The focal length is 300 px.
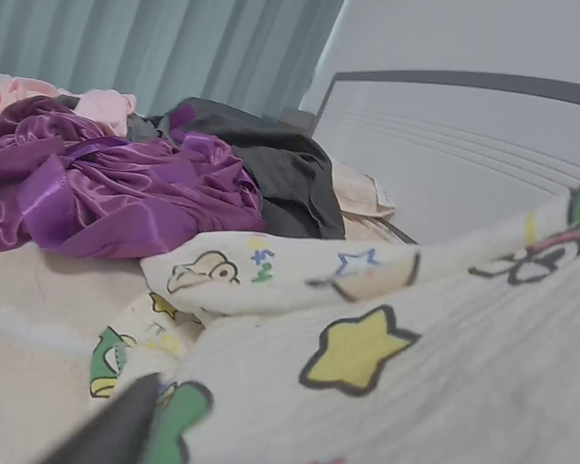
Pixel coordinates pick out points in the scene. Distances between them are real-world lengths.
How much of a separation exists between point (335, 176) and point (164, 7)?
1141 millimetres

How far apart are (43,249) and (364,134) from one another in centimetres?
96.9

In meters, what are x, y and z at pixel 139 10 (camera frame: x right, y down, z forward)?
(-0.633, -1.008, 1.033)

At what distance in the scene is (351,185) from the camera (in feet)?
2.509

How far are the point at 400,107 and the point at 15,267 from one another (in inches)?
37.23

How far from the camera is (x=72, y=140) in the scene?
0.199 meters

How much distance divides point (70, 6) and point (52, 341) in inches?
61.76

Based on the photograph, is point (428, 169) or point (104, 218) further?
point (428, 169)

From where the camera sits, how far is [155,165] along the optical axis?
0.217 metres

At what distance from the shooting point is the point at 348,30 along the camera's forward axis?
127.6 cm

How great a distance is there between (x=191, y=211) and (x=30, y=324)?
141 mm

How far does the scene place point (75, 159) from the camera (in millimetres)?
198

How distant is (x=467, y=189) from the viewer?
60.6 cm

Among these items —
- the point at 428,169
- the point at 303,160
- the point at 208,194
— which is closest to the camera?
the point at 208,194

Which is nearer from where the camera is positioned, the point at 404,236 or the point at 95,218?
the point at 95,218

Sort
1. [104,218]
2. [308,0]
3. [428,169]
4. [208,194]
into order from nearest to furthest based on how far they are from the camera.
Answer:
[104,218], [208,194], [428,169], [308,0]

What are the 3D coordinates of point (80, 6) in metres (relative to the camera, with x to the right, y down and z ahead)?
(-0.887, -1.025, 0.918)

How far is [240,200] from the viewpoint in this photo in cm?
29.5

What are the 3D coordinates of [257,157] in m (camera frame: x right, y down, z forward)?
(-0.042, -0.101, 0.397)

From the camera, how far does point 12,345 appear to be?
0.097 meters

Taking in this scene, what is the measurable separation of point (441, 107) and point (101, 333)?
839 mm

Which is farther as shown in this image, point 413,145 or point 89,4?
point 89,4

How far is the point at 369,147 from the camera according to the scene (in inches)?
36.61
